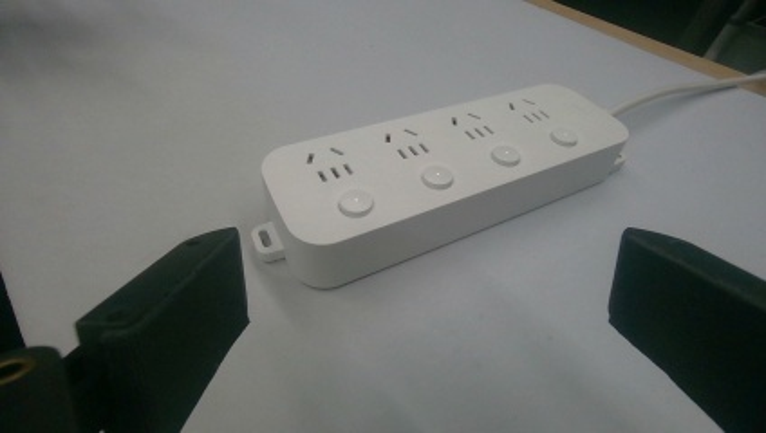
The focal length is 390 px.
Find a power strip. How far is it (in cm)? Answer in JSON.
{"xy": [387, 188], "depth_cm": 17.6}
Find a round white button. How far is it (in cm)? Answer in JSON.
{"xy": [354, 204], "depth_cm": 16.5}
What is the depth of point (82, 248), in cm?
17.8
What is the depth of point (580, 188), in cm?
22.7
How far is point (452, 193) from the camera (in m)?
0.18
